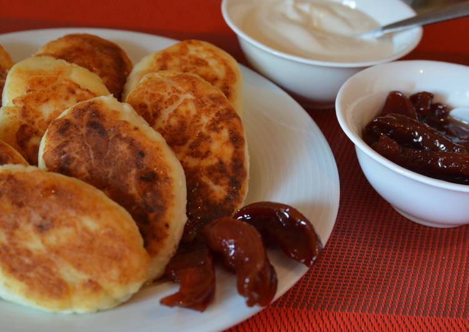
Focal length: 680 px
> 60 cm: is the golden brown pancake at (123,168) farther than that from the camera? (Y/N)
N
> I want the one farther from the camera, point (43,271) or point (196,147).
Point (196,147) is farther.
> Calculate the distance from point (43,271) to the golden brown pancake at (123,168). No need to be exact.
Looks like 6 cm.
